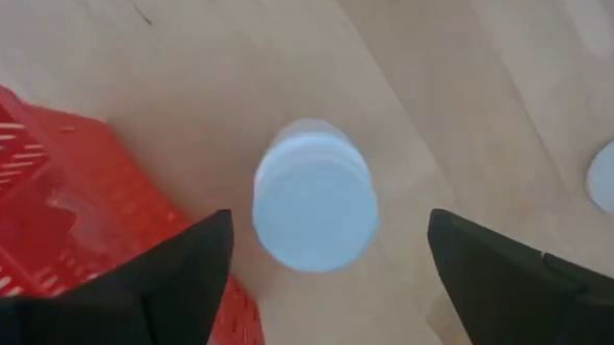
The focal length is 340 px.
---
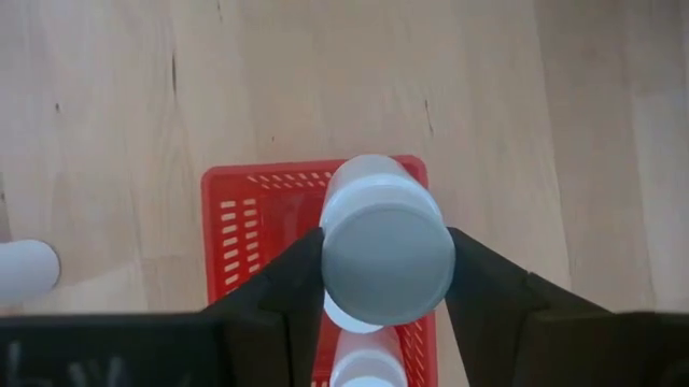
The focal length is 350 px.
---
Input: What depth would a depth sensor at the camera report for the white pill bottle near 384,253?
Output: about 8.4 centimeters
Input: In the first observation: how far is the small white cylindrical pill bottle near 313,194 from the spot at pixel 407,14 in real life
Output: about 11.1 centimeters
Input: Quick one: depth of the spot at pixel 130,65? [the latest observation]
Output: about 23.7 centimeters
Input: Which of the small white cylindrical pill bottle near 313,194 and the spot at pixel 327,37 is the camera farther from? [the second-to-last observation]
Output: the spot at pixel 327,37
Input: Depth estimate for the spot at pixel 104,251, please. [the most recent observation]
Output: about 24.5 centimeters
